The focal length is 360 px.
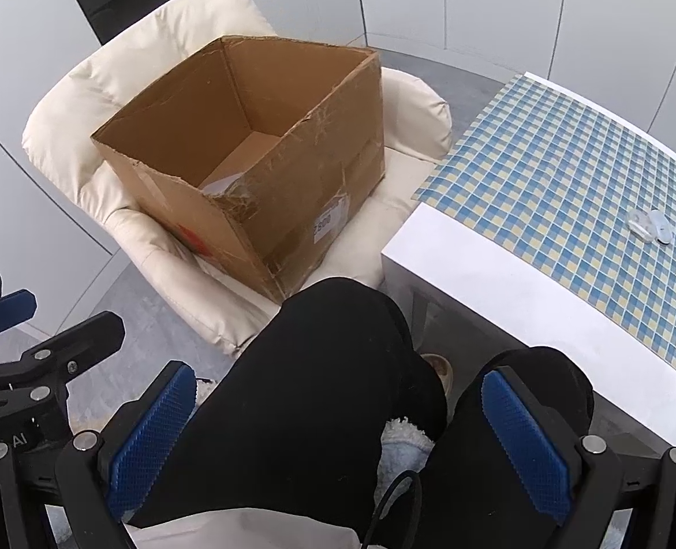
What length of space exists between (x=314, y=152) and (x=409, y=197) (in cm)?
23.2

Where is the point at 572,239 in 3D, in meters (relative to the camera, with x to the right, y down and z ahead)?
(0.310, -0.045, 0.395)

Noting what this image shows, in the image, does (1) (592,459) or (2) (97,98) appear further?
(2) (97,98)

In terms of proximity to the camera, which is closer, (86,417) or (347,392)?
(347,392)

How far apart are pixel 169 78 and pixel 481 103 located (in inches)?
45.18

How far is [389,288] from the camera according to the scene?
0.504 meters

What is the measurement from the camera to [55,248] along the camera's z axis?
0.818 m

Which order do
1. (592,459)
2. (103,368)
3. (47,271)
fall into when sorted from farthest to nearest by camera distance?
1. (103,368)
2. (47,271)
3. (592,459)

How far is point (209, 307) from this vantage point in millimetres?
353

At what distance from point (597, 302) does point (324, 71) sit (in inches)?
18.39

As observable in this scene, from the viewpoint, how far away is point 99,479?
0.185 feet

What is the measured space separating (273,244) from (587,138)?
54.6cm

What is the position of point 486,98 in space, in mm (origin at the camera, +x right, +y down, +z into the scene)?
(583, -684, 1184)

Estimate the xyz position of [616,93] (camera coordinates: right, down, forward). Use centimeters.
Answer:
(103.8, -66.5, 88.7)

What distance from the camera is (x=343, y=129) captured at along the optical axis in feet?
1.214

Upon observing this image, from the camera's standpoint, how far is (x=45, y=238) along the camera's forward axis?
30.54 inches

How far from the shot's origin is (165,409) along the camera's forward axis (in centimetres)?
8.7

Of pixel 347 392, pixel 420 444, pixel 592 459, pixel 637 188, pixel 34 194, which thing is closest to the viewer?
pixel 592 459

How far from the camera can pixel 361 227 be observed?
51.0 centimetres

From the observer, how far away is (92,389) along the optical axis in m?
0.892

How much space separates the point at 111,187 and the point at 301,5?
1099 millimetres

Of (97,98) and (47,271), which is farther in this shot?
(47,271)

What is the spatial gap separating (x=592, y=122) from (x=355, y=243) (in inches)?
19.62
